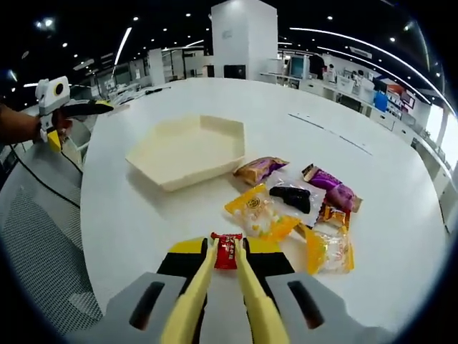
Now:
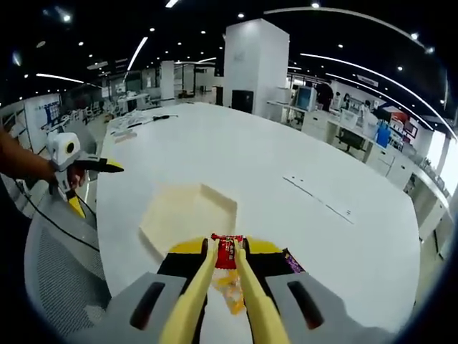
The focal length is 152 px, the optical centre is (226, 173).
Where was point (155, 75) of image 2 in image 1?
[143, 66]
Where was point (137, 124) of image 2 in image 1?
[129, 100]
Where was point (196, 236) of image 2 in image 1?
[197, 162]
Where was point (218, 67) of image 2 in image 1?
[207, 47]
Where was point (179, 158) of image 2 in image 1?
[175, 111]
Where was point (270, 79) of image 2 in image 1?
[261, 52]
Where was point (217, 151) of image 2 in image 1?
[214, 102]
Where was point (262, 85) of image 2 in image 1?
[253, 58]
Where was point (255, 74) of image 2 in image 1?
[245, 49]
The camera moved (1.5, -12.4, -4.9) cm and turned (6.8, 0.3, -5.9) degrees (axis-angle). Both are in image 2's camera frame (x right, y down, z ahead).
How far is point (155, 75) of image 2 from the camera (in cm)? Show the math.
In image 1: (143, 66)
Lens distortion: too large to triangulate
Estimated depth: about 496.2 cm
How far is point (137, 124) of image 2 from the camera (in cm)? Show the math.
In image 1: (129, 100)
Lens distortion: too large to triangulate
Estimated depth: about 93.6 cm
